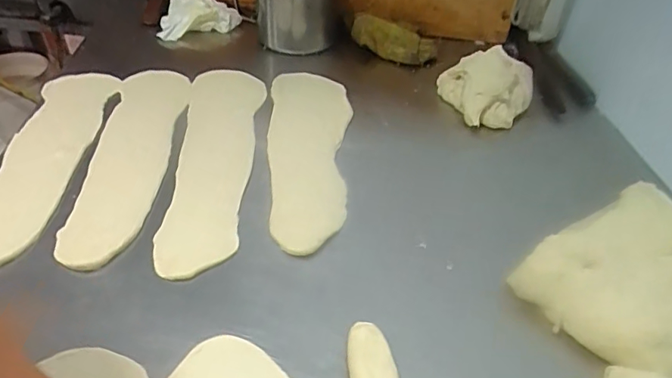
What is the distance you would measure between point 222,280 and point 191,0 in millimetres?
566

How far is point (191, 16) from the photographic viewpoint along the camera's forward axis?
0.85 m

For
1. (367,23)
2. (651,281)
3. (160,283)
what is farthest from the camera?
(367,23)

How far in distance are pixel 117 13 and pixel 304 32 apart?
540 mm

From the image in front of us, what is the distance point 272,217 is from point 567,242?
291 millimetres

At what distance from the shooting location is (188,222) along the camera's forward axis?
0.54 metres

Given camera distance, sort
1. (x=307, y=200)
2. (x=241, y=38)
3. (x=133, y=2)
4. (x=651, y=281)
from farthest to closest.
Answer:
(x=133, y=2) → (x=241, y=38) → (x=307, y=200) → (x=651, y=281)

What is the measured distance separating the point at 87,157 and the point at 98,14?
69.6 centimetres

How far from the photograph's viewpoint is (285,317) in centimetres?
45.8

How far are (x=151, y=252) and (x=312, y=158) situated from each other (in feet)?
0.71

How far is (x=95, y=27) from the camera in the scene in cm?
117.5

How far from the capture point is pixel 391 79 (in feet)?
2.73

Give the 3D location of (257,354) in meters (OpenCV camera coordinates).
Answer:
(-0.065, 0.137, 0.425)

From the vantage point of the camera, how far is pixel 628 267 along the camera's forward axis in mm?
442

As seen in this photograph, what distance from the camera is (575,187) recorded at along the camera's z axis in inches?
27.03

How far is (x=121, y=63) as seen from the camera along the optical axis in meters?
1.17

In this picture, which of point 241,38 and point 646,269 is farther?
point 241,38

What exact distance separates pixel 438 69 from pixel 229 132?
390 millimetres

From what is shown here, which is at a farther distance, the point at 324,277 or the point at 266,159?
the point at 266,159

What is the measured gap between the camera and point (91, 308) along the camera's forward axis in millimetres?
453

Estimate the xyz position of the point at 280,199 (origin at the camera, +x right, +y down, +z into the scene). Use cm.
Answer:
(-6.1, 1.1, 56.8)

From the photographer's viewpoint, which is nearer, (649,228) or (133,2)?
(649,228)

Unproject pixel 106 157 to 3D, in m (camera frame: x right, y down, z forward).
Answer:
(-0.276, -0.038, 0.620)
